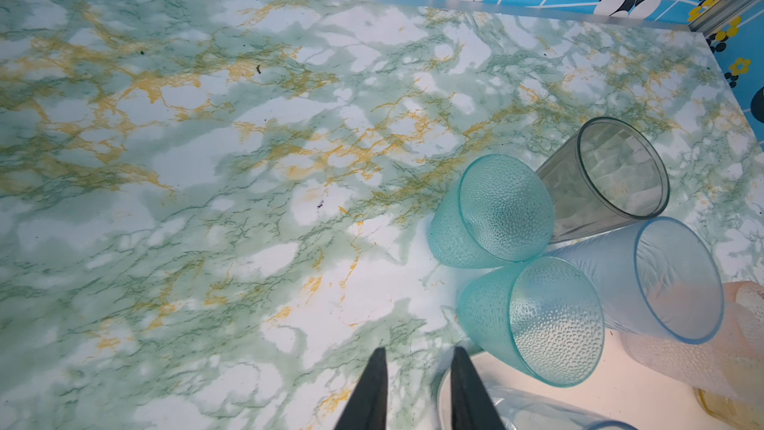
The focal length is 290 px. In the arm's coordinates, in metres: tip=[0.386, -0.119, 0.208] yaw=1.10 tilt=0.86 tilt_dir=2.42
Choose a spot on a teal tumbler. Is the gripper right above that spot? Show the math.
Teal tumbler: at (491, 228)
Spot straight below the gripper: (356, 331)
Gap right in the image ≈ 0.080 m
Gap up in the image ≈ 0.066 m
Image right, in the arm's axes = (cos(yaw), sin(yaw)) = (cos(1.10), sin(1.10)) = (0.454, 0.891)
Image up, in the arm's axes = (-sin(yaw), cos(yaw)) = (-0.891, 0.454)
Move = gap right × image right + gap up × image up = 0.080 × (0.454, 0.891) + 0.066 × (-0.891, 0.454) = (-0.022, 0.101) m
New position = tip + move = (0.386, -0.119) + (-0.022, 0.101) = (0.364, -0.018) m
Distance to move = √((-0.022)² + 0.101²) = 0.103 m
Lined up (within 0.02 m)? 0.103 ≥ 0.02, so no
